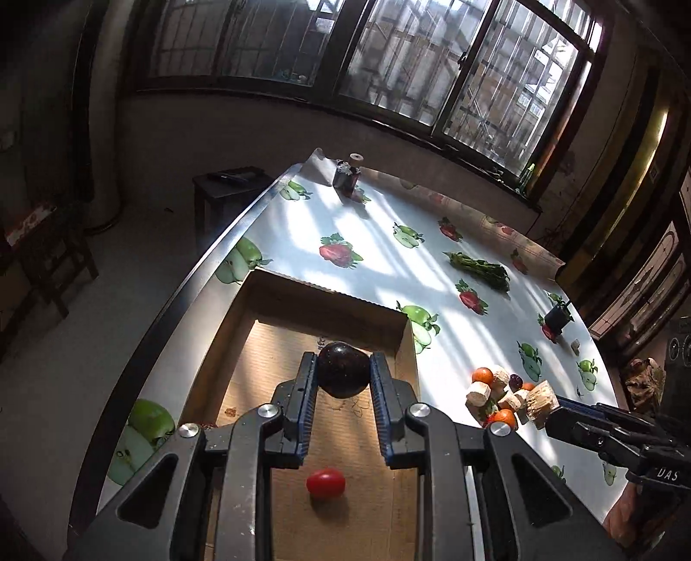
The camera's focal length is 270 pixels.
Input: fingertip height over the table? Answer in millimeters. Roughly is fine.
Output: Around 145 millimetres
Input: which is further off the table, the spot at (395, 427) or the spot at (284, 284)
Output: The spot at (395, 427)
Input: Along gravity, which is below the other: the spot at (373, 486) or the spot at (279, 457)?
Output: The spot at (373, 486)
